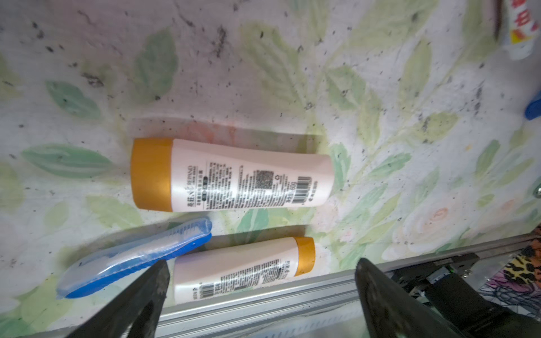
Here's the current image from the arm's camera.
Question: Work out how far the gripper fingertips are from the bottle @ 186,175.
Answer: 6.0 centimetres.

